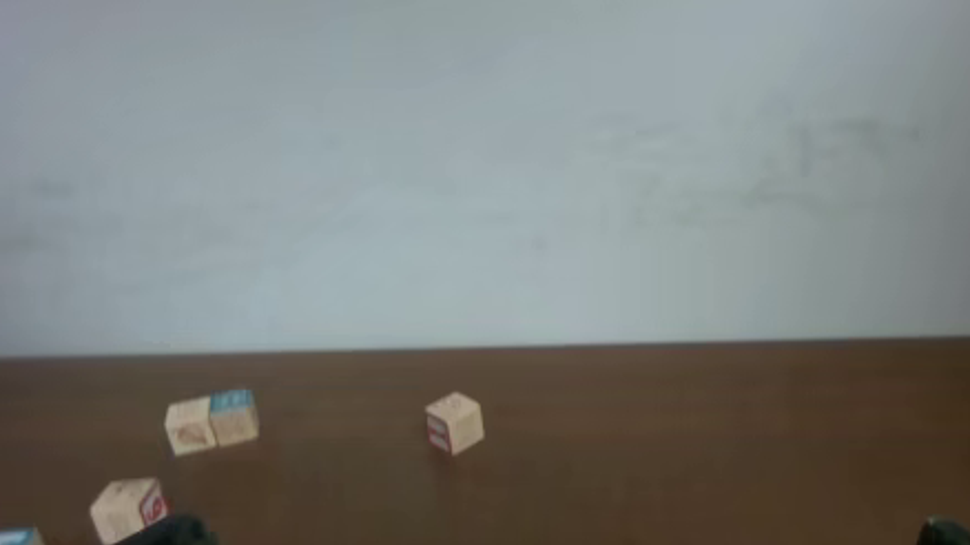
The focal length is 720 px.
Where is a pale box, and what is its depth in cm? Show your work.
Position in the image: (455, 415)
Endpoints: (428, 438), (479, 410)
Span in the image = √((479 - 428)² + (438 - 410)²) = 58 px
Physical span ≈ 4.4 cm
Distance from the camera = focal length × physical span / span in the image = 720 × 4.4 / 58 = 54.6 cm
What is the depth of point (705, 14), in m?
0.568
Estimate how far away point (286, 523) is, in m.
0.474
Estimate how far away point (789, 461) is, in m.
0.500
